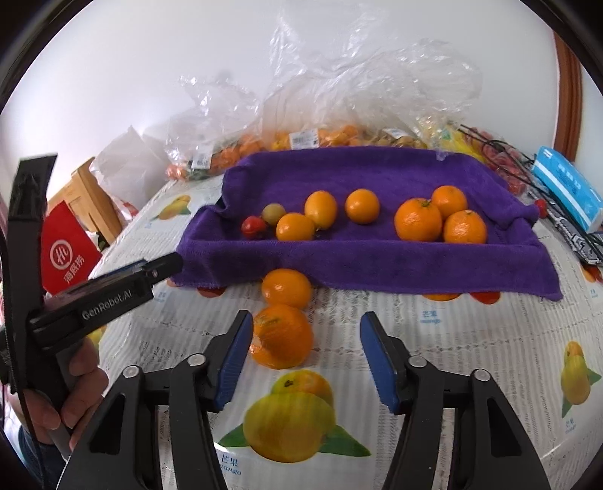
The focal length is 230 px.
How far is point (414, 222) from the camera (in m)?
0.176
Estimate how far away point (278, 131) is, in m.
0.362
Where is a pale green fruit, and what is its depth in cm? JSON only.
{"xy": [273, 213], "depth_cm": 23.0}
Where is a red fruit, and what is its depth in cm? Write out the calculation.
Location: (253, 227)
Edge pixels: (244, 236), (261, 218)
Size in the image = sqrt((261 - 244)^2 + (236 - 218)^2) = 25 px
Actual size: about 2.4 cm
Distance from the camera = focal length * actual size / size in the image = 230 * 2.4 / 25 = 22.1 cm
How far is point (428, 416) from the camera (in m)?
0.047
